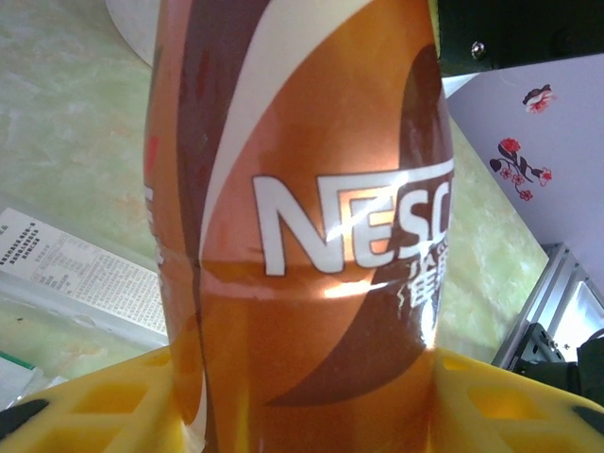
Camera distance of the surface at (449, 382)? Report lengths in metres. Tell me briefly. Depth: 0.071 m.
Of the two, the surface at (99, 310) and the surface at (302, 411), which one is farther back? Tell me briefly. The surface at (99, 310) is the farther one.
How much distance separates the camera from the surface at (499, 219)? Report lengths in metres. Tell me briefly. The camera is 0.570 m from the surface at (499, 219).
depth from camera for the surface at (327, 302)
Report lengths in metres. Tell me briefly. Estimated at 0.056 m.
